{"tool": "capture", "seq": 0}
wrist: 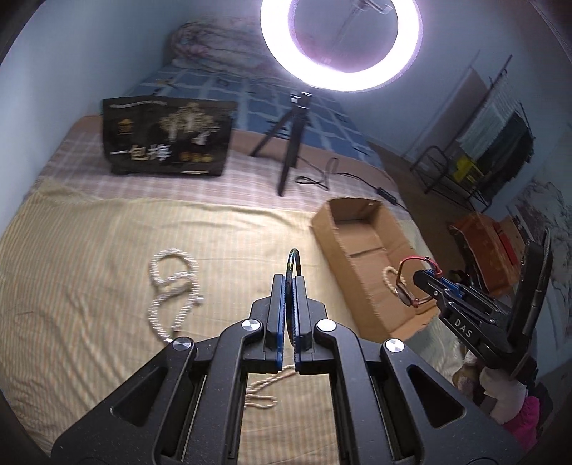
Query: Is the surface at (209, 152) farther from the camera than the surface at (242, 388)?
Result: yes
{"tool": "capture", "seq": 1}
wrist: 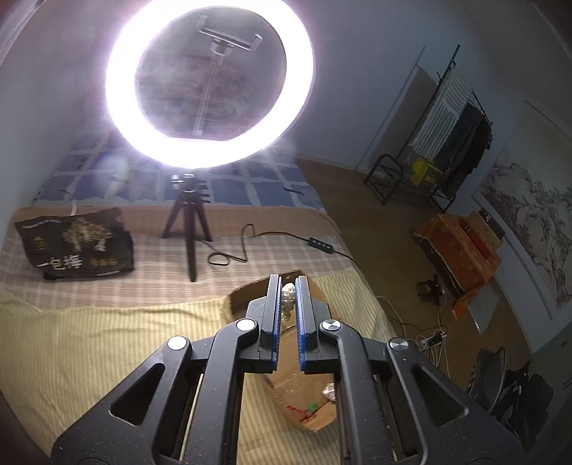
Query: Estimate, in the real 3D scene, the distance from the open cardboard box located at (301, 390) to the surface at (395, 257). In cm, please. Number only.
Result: 124.4
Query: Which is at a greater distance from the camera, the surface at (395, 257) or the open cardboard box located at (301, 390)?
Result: surface at (395, 257)
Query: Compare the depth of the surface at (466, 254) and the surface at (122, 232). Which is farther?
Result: surface at (466, 254)
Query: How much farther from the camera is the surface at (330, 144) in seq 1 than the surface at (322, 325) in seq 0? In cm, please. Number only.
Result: 181.9
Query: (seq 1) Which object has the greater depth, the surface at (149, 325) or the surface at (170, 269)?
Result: surface at (170, 269)
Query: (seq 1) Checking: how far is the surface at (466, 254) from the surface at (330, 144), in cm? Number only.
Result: 147.9
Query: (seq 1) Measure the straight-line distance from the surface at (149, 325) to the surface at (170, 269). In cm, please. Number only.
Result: 12.7
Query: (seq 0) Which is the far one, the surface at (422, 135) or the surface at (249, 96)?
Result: surface at (422, 135)
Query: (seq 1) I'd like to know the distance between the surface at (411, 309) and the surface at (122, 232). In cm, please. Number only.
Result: 128.5
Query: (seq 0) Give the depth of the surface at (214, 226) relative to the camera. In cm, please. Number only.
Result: 33.1
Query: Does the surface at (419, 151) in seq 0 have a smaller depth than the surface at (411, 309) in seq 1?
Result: no
